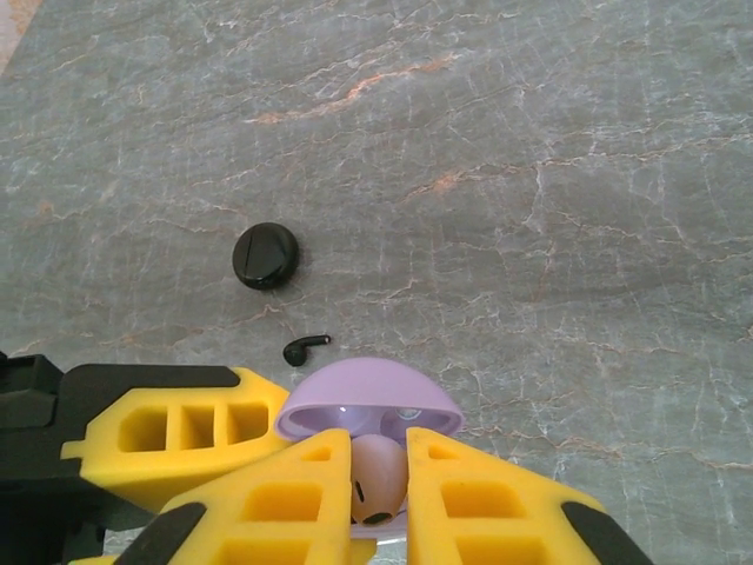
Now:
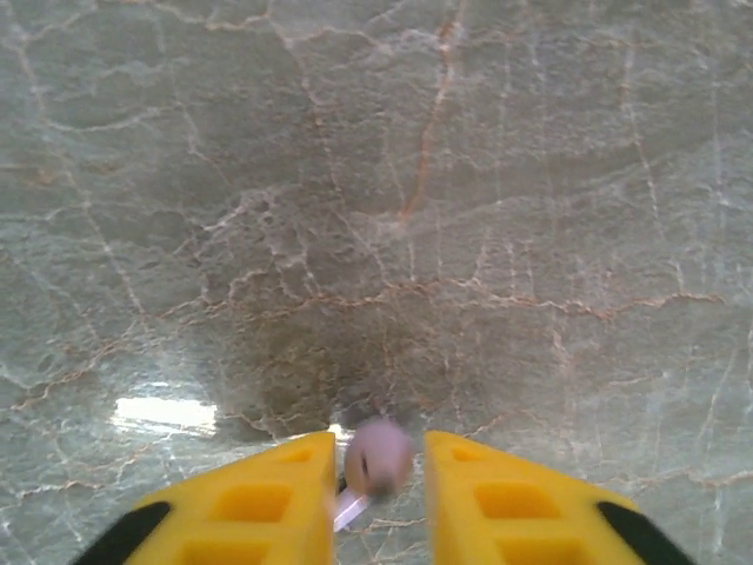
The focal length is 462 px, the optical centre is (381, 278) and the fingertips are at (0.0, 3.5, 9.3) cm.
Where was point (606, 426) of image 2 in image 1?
[631, 409]
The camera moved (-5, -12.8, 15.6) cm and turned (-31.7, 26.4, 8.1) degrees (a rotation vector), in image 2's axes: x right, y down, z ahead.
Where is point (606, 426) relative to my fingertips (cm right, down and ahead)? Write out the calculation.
Match in image 1: (631, 409)
Lens distortion: small
With the camera's turn undone = (631, 409) rotated by (31.7, -26.4, -8.1) degrees = (391, 124)
Parallax in y = 124 - 426 = -302 px
Pixels from centre = 124 - 278 = -154 px
Depth = (focal length * move down - pixels from centre * move ahead) / parallax = (462 * (-12.8) - (-154) * 15.6) / (-302) = (-5913.6 - (-2402.4)) / (-302) = -3511.2 / (-302) = 11.6 cm
Right of the camera = (x - centre x) * depth / focal length = (606 - 381) * 11.6 / 462 = 5.6 cm
Down from the camera = (y - centre y) * depth / focal length = (426 - 278) * 11.6 / 462 = 3.7 cm
From the fingertips = (right, down, depth) - fingertips = (5.6, 3.7, 11.6) - (0.0, 3.5, 9.3) = (5.6, 0.2, 2.3) cm
Would the fingertips close on that exact spot? no
